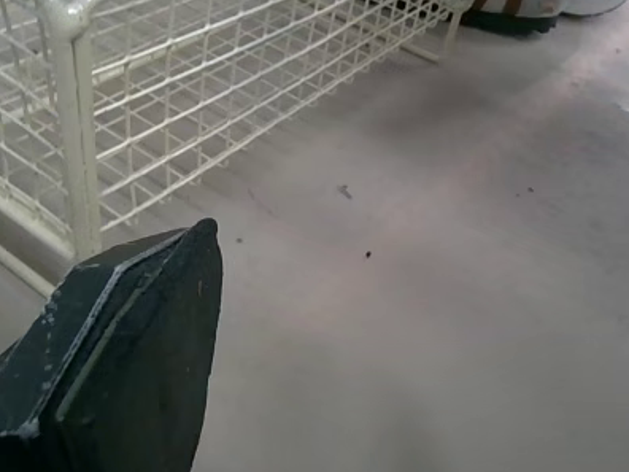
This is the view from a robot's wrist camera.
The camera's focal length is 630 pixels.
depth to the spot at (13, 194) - 21.5 cm
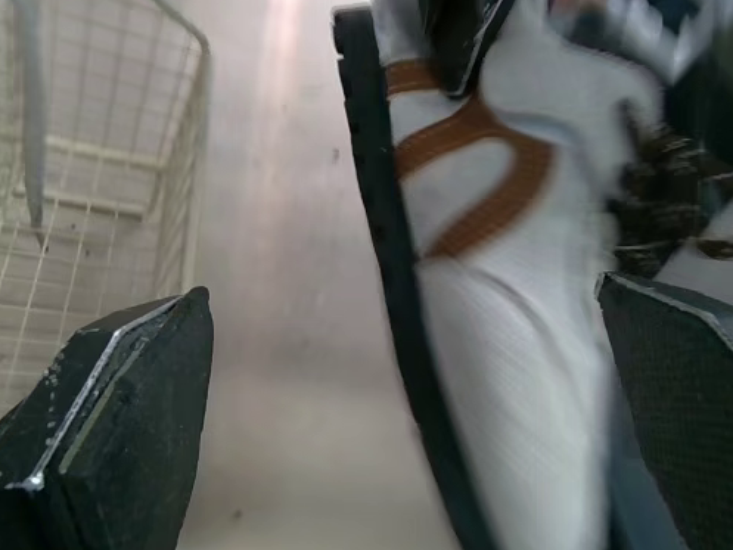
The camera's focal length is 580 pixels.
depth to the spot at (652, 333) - 8.6 cm
